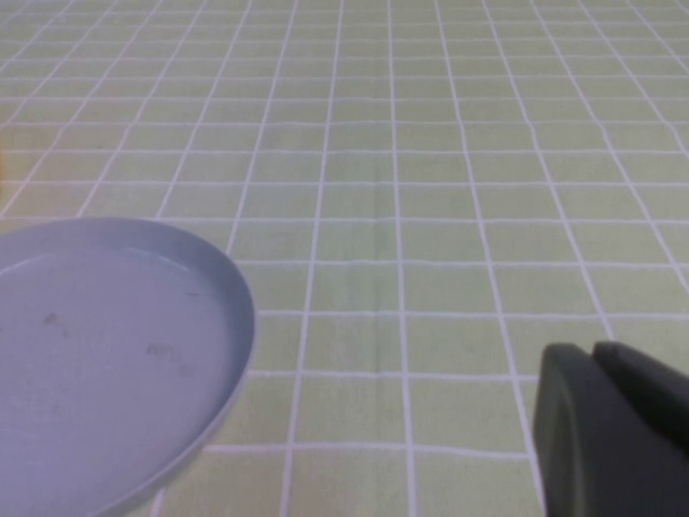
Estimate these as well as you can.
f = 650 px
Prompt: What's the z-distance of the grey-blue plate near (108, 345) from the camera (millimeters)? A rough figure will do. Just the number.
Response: 316

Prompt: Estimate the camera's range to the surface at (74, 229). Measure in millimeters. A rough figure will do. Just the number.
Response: 367

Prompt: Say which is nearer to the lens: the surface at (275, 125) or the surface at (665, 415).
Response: surface at (665, 415)

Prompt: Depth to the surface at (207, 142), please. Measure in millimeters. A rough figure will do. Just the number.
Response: 480

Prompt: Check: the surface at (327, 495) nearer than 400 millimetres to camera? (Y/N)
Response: Y

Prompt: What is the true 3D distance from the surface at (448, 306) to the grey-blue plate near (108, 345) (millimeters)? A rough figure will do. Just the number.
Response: 169

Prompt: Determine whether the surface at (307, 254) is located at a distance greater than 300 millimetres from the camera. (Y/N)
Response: Y

